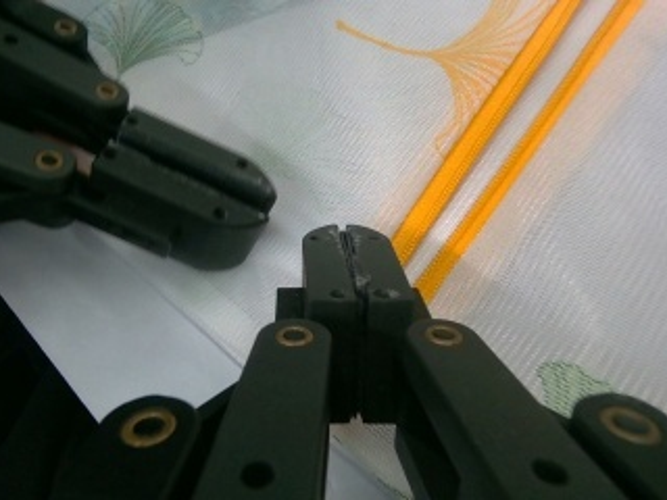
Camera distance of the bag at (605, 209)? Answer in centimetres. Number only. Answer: 10.2
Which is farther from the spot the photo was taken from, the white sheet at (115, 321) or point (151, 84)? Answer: point (151, 84)
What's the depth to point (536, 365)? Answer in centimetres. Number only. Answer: 9.5
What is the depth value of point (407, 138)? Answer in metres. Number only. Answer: 0.122
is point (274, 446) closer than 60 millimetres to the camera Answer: Yes
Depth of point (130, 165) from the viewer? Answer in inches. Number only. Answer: 3.9
